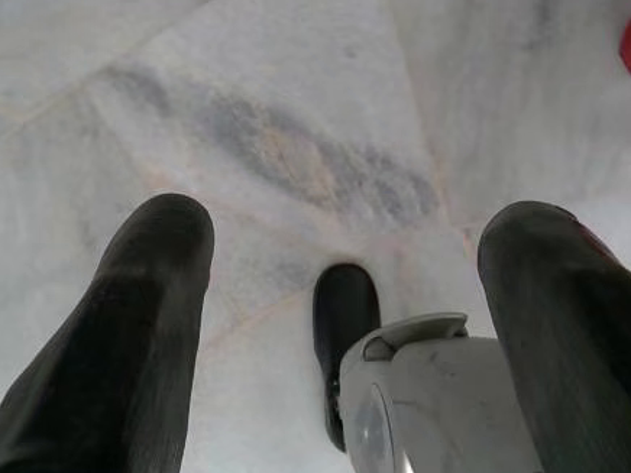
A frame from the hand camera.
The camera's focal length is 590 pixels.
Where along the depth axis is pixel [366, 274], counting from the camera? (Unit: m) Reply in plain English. It's roughly 0.645 meters from the lens.
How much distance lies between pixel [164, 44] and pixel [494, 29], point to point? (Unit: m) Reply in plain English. Best guess: 0.367 meters.
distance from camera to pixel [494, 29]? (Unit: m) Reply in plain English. About 0.642 meters.
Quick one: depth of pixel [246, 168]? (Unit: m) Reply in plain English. The depth is 0.644 meters.
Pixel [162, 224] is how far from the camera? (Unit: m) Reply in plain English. About 0.092 meters from the camera.
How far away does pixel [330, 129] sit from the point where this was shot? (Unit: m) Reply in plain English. Roughly 0.643 meters.
